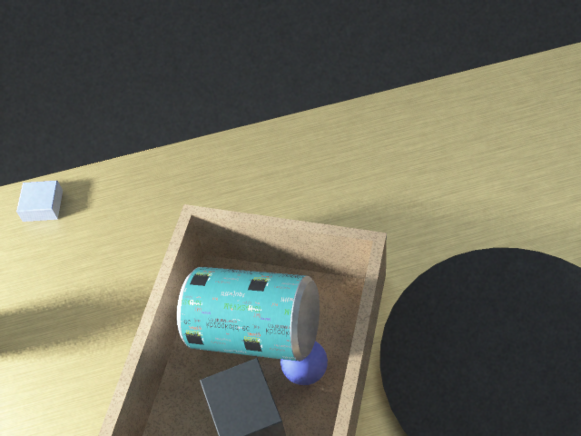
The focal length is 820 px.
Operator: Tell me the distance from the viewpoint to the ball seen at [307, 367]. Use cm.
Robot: roughly 72.6 cm
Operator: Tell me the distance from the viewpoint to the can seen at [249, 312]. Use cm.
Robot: roughly 68.5 cm
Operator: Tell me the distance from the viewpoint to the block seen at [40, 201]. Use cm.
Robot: roughly 88.8 cm
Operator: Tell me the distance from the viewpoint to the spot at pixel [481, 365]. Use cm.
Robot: roughly 75.2 cm
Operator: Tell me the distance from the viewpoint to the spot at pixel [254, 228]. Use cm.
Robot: roughly 78.6 cm
